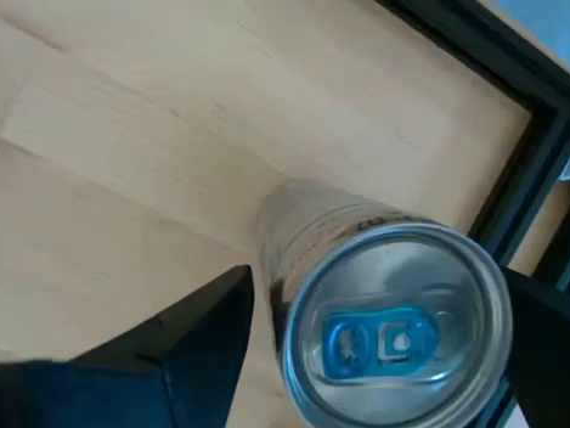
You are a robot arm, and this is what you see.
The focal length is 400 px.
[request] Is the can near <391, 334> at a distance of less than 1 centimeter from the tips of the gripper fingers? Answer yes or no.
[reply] no
